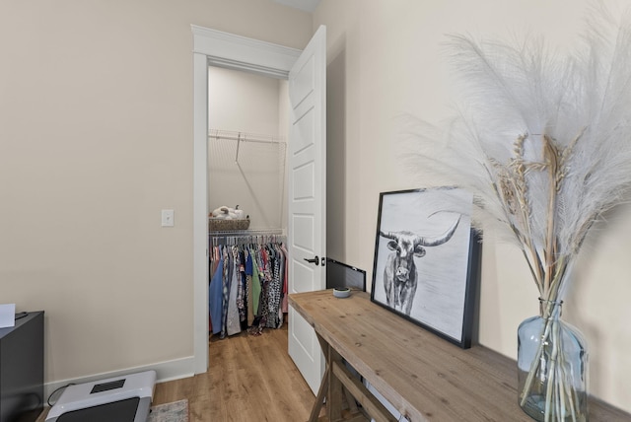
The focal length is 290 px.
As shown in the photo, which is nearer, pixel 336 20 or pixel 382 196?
pixel 382 196

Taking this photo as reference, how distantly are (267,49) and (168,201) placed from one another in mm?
1394

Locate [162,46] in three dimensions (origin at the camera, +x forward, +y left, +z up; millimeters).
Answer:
(2043, 1075, 1151)

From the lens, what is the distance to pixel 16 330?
4.92ft

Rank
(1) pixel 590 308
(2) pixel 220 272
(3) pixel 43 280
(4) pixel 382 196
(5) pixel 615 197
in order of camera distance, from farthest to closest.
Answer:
(2) pixel 220 272, (3) pixel 43 280, (4) pixel 382 196, (1) pixel 590 308, (5) pixel 615 197

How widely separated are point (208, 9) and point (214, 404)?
8.91 ft

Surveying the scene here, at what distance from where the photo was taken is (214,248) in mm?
2871

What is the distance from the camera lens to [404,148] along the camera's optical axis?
4.51 feet

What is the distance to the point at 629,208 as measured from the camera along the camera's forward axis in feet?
2.22

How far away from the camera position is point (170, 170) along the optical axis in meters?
2.07

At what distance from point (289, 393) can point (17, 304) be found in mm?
1750

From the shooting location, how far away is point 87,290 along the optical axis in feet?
6.22

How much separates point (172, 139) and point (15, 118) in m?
0.84

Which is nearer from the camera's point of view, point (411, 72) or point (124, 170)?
point (411, 72)

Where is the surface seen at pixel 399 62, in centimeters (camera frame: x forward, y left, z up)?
(140, -41, 71)

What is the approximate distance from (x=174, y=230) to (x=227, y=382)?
114cm

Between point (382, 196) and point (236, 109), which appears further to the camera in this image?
point (236, 109)

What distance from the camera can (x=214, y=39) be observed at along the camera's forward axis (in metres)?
2.14

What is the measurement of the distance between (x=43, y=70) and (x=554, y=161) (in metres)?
2.59

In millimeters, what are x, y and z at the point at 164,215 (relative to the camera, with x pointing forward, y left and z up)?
(2059, 1069, -31)

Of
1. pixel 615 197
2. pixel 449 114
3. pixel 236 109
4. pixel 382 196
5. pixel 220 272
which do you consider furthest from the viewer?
pixel 236 109

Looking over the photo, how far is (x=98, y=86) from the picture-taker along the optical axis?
1.90m

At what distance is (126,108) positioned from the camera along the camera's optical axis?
6.47ft
